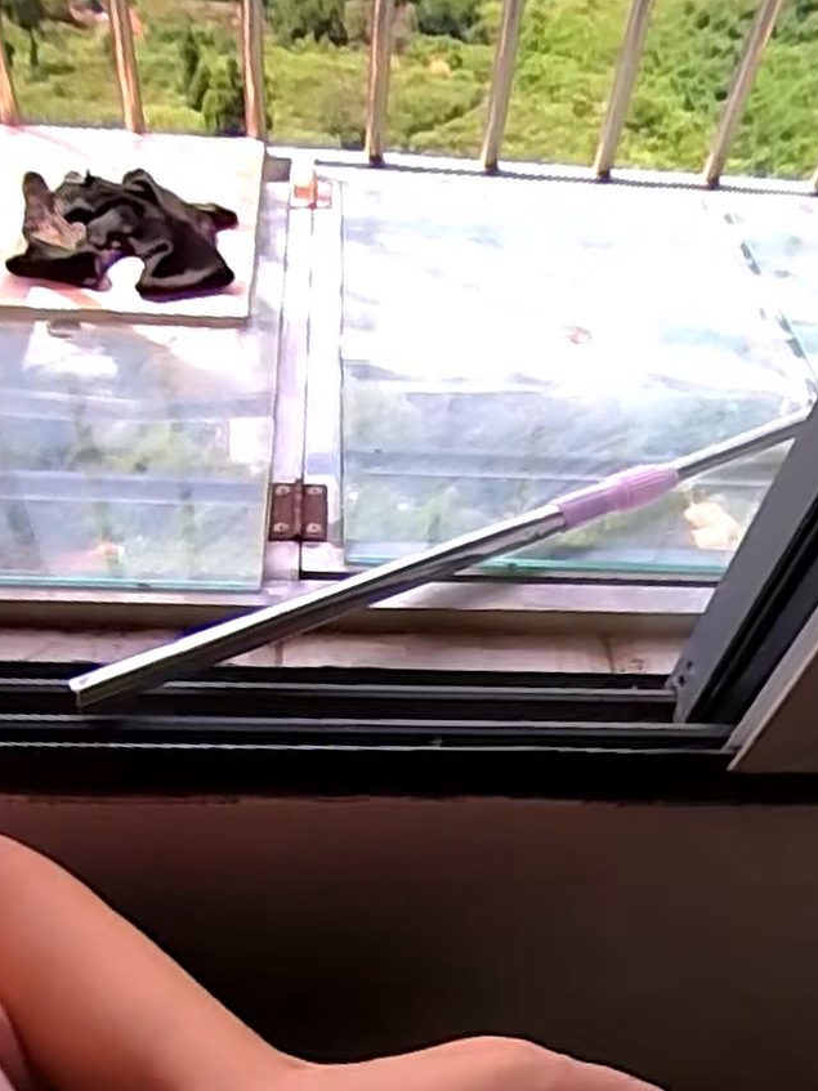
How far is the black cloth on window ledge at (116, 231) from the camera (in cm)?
74.7
